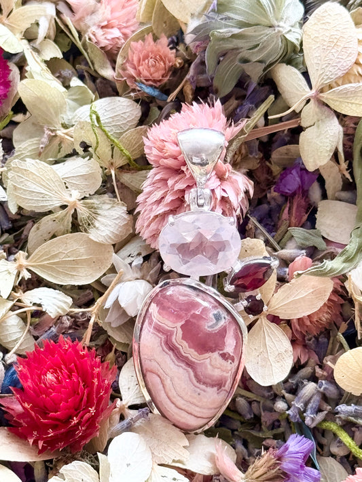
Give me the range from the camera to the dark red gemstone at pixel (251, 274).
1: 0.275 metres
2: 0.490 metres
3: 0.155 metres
3: 0.155 metres
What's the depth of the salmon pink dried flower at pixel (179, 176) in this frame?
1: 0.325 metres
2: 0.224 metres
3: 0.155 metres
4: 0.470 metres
3: 0.155 metres
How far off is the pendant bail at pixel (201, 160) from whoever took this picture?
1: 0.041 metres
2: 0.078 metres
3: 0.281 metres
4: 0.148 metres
4: 0.148 metres
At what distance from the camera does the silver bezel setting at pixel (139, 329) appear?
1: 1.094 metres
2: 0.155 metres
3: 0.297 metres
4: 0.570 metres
2: 0.155 metres
